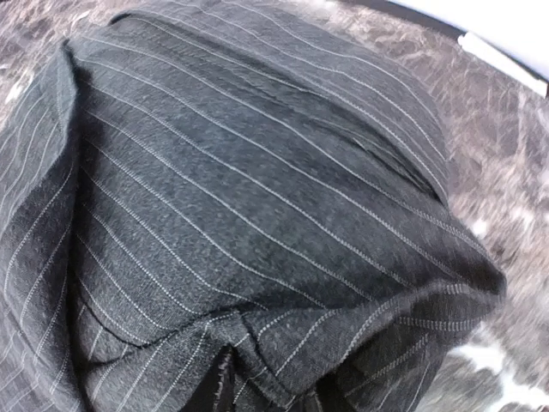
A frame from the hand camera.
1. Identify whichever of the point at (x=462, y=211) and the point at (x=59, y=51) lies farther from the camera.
It's the point at (x=59, y=51).
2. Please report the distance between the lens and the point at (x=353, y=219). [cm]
The depth is 9.3 cm.
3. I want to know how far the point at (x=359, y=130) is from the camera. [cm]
9.8 cm, roughly.
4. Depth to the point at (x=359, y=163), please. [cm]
Approximately 9.7 cm.
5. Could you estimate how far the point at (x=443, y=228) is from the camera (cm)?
Somewhere near 8.9 cm.
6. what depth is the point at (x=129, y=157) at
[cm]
Maybe 10.8 cm.
